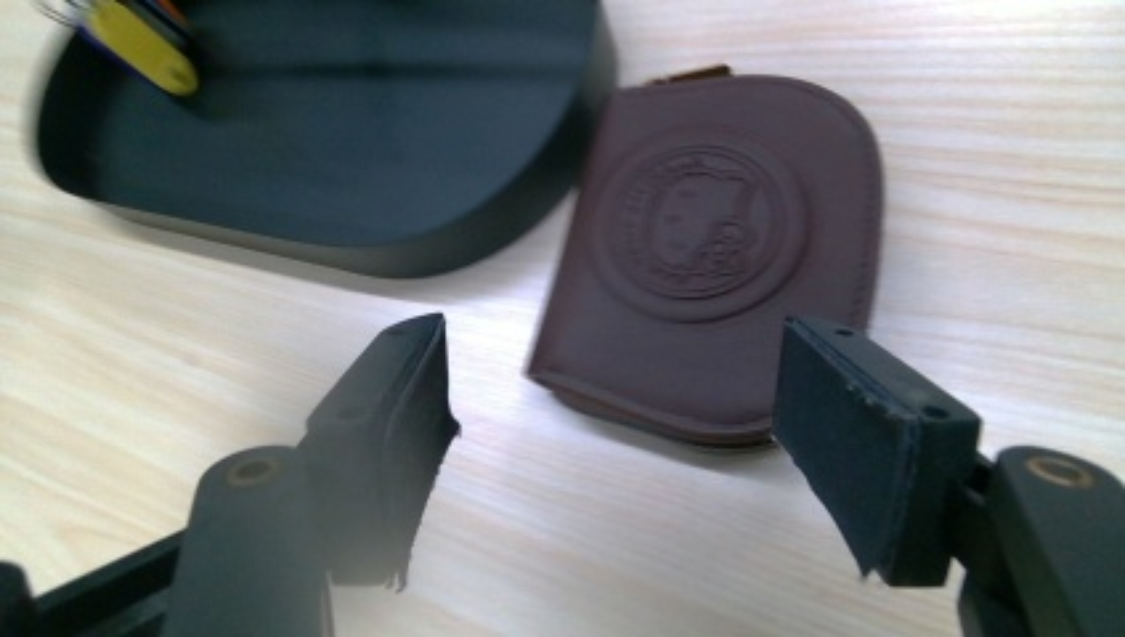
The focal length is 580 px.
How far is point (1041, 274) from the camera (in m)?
0.15
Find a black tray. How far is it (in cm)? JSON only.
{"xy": [370, 152], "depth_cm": 23.9}
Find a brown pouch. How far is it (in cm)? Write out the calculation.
Position in the image: (725, 234)
Edge pixels: (576, 212), (871, 298)
Size in the image = √((871 - 576)² + (298 - 212)²) = 307 px
True size ≈ 8.2 cm
Distance from the camera = focal length · true size / size in the image = 580 · 8.2 / 307 = 15.5 cm
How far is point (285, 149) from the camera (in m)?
0.26
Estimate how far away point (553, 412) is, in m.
0.18
